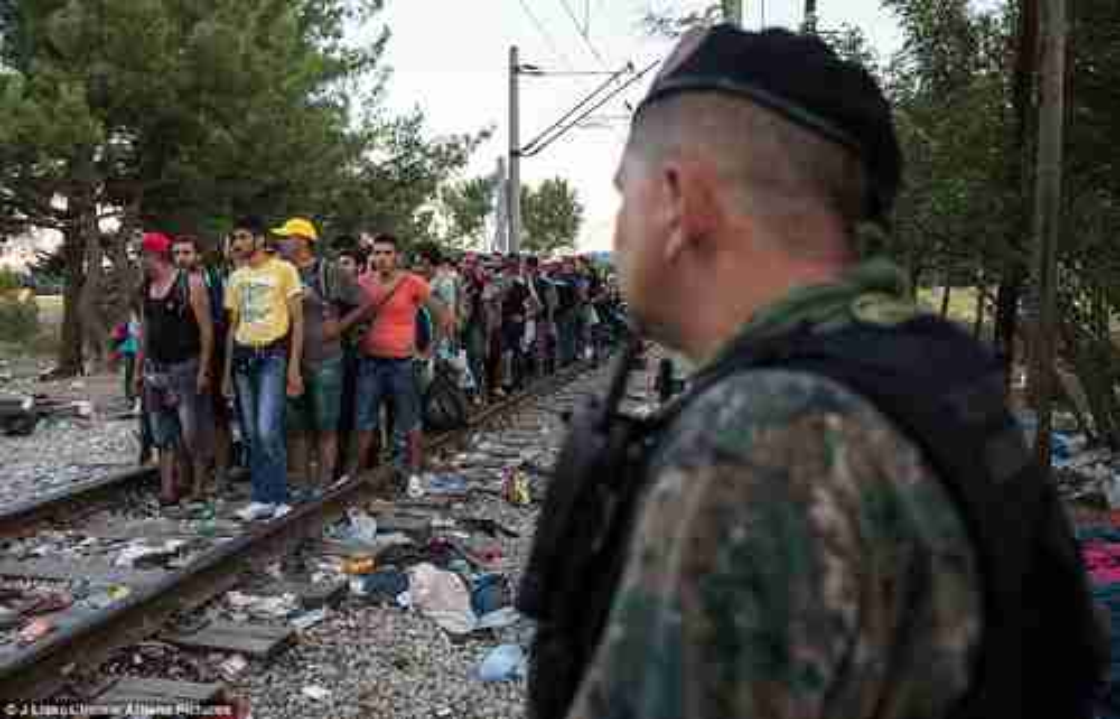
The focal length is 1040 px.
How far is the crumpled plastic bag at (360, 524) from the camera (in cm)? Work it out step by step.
Opposite edges: (362, 508), (362, 542)
Real span ≈ 23.5 cm
Span in pixels = 542 − 508 = 34 px
Depth = focal length × real span / span in pixels = 1040 × 23.5 / 34 = 718.8 cm
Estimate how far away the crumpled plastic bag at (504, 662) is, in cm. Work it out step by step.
Opposite edges: (478, 664), (525, 663)
Real span ≈ 21.5 cm
Span in pixels = √((525 − 478)² + (664 − 663)²) = 47 px
Depth = focal length × real span / span in pixels = 1040 × 21.5 / 47 = 475.7 cm
